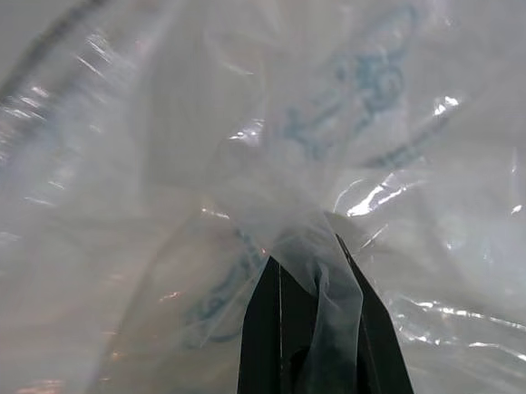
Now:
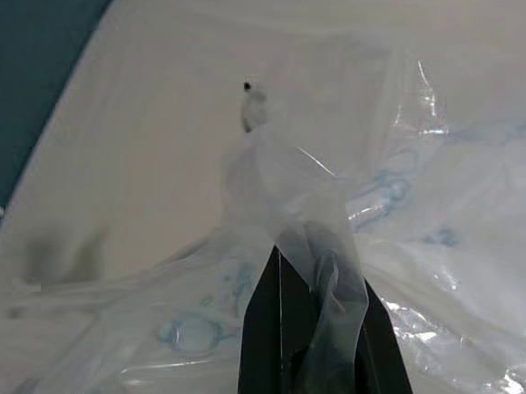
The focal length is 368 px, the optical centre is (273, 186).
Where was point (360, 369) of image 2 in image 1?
on the gripper
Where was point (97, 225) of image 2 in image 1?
out of view
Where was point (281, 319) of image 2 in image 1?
on the gripper
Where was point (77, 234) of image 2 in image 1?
out of view
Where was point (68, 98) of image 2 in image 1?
out of view
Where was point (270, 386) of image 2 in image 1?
on the gripper
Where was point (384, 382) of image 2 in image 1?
on the gripper
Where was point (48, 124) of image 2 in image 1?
out of view
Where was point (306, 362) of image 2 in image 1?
on the gripper
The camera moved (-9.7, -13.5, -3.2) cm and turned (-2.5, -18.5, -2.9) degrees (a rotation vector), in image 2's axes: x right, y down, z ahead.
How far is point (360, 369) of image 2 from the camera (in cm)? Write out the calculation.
Match in image 1: it moves with the camera, so can't triangulate
Estimated depth: about 6.6 cm
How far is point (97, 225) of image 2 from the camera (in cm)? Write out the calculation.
Match in image 1: out of view, so can't triangulate
Estimated depth: about 47.3 cm
